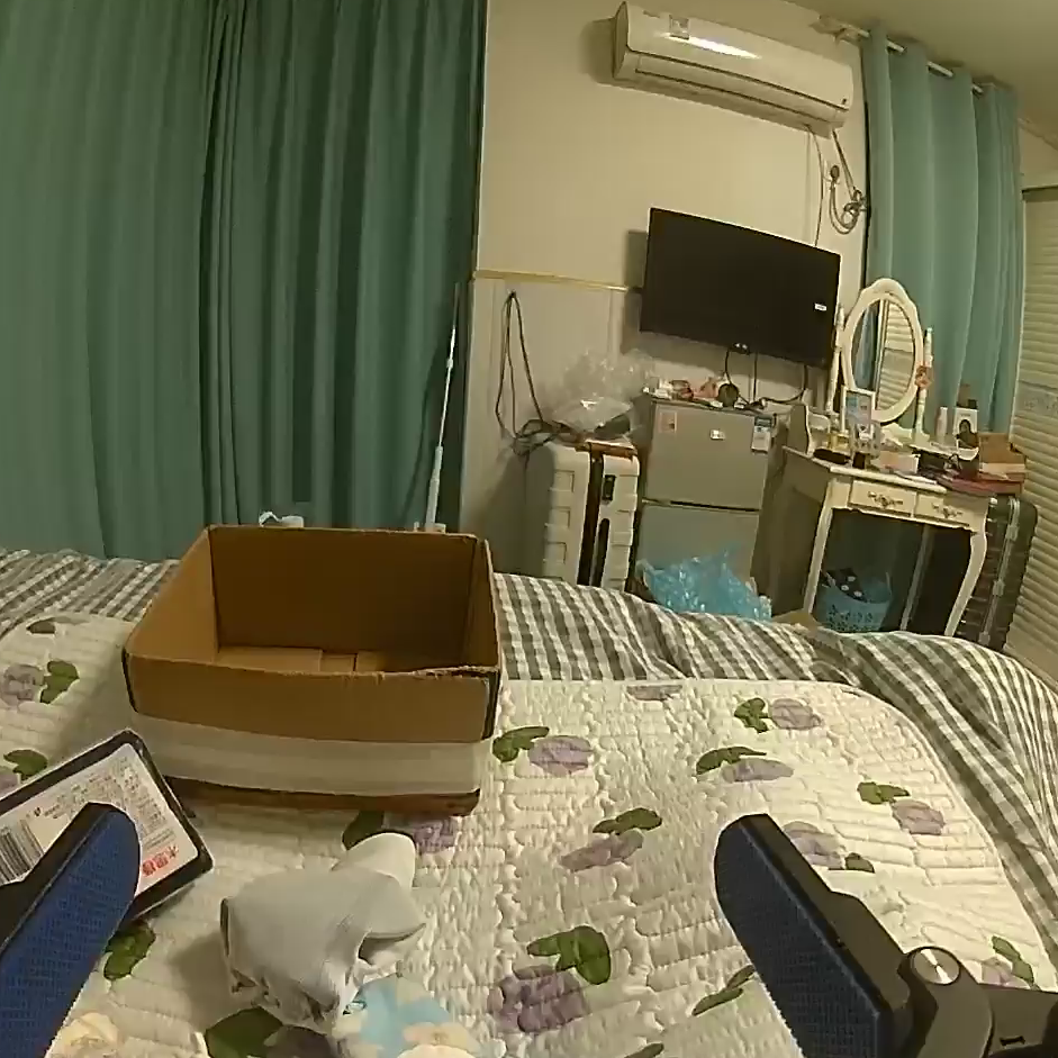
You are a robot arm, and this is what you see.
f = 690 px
object width the cardboard box seen at x=290, y=697:
0.21 m
